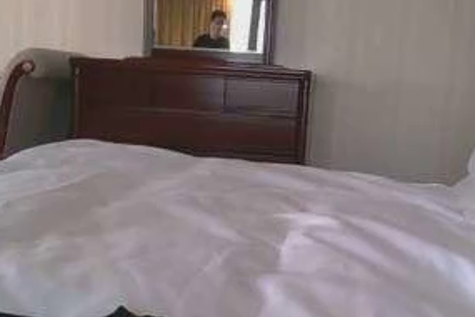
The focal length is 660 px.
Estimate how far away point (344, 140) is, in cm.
353.9
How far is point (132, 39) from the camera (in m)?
3.558
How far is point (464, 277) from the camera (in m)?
0.700
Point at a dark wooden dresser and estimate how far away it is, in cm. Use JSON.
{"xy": [200, 107], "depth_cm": 311.9}
